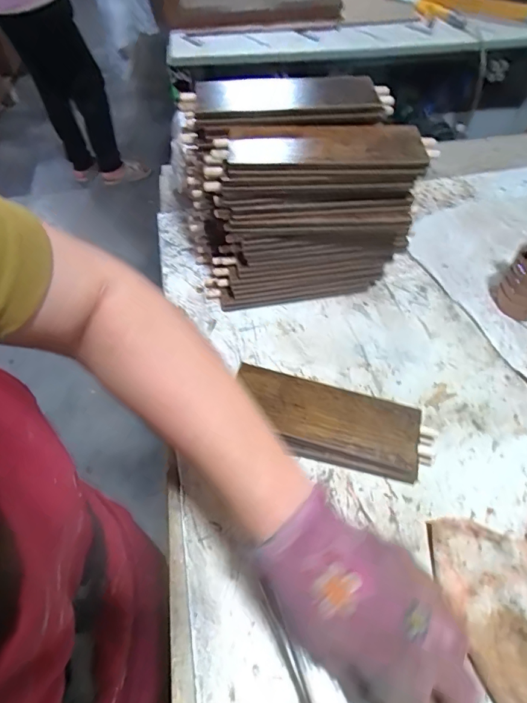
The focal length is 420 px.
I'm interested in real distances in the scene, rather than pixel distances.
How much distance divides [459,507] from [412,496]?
44mm

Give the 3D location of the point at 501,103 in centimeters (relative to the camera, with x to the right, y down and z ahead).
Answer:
(84.3, -87.7, 149.6)

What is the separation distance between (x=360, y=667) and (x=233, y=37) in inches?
59.93

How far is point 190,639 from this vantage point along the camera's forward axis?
12.88 inches

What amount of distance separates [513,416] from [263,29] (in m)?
1.27

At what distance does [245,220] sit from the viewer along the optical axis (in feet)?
1.43

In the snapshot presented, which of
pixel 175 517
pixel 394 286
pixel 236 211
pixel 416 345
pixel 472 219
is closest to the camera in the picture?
pixel 175 517

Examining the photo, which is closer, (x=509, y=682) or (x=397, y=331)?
(x=509, y=682)

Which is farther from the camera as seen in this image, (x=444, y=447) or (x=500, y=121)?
(x=500, y=121)

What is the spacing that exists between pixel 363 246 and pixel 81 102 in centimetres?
250.1

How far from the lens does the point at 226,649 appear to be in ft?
1.06

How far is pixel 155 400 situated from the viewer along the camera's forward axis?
10.34 inches

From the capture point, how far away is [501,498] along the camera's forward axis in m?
0.39

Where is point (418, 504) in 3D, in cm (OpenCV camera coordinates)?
(14.2, 14.0, 38.8)

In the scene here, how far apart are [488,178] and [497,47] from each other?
82.3cm

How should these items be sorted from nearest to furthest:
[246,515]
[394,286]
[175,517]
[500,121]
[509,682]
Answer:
1. [246,515]
2. [509,682]
3. [175,517]
4. [394,286]
5. [500,121]

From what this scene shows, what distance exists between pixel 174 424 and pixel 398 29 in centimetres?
140.8

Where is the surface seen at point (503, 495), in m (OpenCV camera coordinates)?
(0.220, 0.132, 0.388)

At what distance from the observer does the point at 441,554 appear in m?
0.35

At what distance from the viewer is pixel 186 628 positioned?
1.090 ft

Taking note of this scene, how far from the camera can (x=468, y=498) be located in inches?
15.35

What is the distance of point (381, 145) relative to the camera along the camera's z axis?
1.286ft

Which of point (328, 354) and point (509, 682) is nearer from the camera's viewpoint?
point (509, 682)
